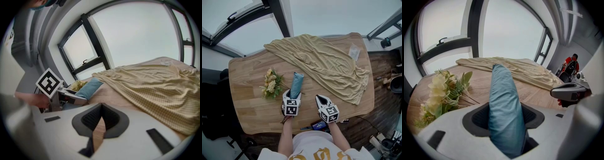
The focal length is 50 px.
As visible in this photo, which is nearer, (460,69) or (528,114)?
(528,114)

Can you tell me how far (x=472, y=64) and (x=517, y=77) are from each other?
27.6cm

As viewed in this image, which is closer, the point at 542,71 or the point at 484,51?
the point at 542,71

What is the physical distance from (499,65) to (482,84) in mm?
95

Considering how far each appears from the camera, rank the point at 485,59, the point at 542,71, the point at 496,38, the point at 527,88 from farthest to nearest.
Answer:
the point at 496,38 → the point at 542,71 → the point at 485,59 → the point at 527,88

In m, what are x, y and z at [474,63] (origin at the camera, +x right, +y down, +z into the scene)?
(-0.184, -0.097, 0.258)

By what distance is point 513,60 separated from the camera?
431 mm

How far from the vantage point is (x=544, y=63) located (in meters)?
1.749

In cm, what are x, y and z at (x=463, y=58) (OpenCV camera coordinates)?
(-29.8, -15.0, 26.4)

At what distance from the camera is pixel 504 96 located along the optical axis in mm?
90

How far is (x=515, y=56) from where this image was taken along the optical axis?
36.89 inches

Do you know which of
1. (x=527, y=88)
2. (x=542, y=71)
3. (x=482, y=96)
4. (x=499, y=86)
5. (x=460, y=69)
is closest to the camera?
(x=499, y=86)

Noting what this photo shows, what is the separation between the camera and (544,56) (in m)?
1.580

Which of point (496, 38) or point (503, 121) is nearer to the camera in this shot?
point (503, 121)

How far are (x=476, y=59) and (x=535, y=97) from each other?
400mm

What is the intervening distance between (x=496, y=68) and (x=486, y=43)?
0.656 meters

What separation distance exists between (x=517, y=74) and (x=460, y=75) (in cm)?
28.6

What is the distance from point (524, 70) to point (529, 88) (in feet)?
0.438

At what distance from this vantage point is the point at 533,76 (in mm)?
252

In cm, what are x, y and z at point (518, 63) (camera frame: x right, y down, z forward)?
(12.0, -12.8, 36.7)

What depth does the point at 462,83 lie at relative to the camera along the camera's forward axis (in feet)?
0.362

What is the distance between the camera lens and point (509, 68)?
26.1 centimetres

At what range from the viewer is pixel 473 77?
18.5 cm
